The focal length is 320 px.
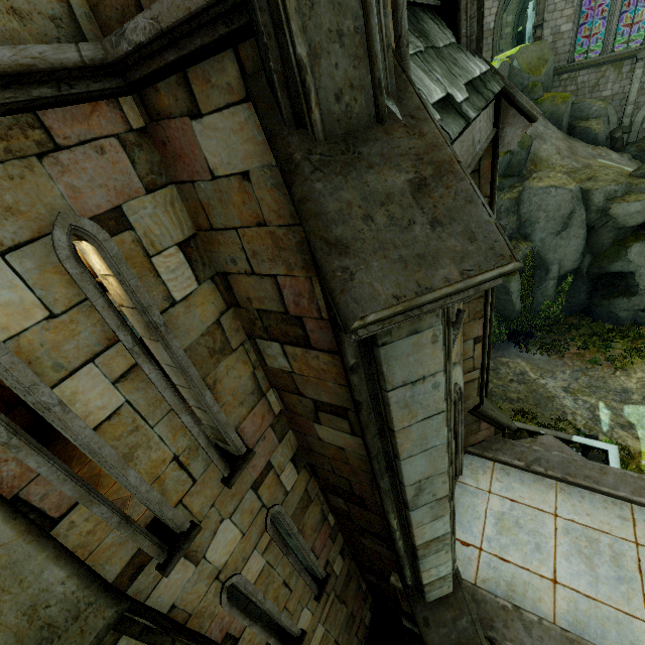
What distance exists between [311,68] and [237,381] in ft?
10.3

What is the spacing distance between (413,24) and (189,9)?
2051 mm

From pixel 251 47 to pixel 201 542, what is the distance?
14.9ft

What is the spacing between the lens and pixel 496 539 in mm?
6941

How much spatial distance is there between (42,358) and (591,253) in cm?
2329

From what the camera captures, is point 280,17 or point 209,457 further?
point 209,457

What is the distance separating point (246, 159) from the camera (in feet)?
7.72

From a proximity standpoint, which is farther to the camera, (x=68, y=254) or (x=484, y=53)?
(x=484, y=53)

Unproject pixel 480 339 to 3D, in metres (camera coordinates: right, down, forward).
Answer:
(3.16, 0.33, 6.46)

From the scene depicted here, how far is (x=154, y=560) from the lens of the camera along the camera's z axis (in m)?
3.16

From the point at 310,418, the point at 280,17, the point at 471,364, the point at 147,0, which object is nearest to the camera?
the point at 280,17

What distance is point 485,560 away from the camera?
264 inches

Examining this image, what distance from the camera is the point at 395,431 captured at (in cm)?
269

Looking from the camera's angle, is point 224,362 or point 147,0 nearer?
point 147,0

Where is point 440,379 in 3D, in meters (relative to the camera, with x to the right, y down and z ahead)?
(0.92, 0.44, 2.50)

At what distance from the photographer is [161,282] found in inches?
114

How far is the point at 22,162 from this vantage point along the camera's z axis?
2.04 m

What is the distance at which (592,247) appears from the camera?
17688mm

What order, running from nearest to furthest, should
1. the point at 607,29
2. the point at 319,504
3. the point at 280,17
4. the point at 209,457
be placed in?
the point at 280,17 < the point at 209,457 < the point at 319,504 < the point at 607,29

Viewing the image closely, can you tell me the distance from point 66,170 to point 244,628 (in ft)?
19.0

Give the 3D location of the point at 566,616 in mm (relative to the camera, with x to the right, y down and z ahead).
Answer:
(4393, 5281, 5797)

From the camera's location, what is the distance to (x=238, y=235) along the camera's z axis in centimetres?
288

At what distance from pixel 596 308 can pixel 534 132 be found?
39.7ft
